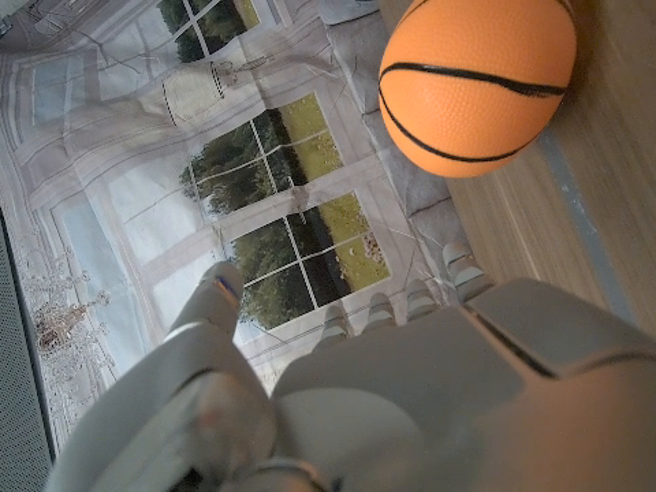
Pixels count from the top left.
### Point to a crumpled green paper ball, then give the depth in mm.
This photo doesn't show any crumpled green paper ball.

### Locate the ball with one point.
(x=477, y=79)

